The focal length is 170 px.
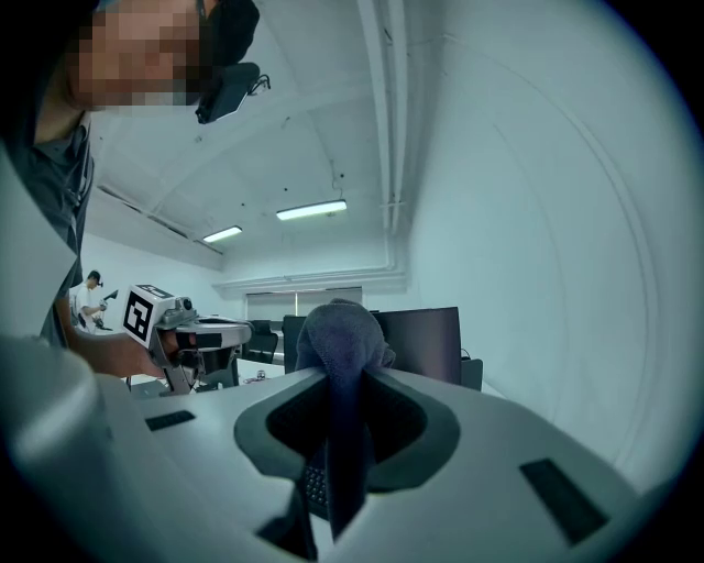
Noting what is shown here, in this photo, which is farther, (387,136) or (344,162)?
(344,162)

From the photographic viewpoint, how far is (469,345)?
102.6 centimetres

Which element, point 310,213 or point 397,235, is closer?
point 310,213

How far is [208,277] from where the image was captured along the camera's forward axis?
3861mm

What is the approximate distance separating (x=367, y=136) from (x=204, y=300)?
5.227 m

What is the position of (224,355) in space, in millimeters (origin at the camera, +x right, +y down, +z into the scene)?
(-179, 103, 188)

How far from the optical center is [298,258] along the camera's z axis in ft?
11.986

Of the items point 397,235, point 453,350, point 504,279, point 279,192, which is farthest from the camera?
point 397,235

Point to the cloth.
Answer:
(339,331)

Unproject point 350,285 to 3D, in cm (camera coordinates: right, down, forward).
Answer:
(-4.1, 5.7, 363.6)

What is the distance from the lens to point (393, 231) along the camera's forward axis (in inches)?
126.86

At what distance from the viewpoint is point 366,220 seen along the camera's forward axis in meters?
3.434

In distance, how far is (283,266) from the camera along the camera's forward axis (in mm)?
3709

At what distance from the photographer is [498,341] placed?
683 mm

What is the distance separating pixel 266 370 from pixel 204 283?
4.333 meters

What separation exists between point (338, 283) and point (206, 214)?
11.157 ft

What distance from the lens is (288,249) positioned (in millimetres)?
3753

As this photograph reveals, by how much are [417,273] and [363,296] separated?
130.2 cm
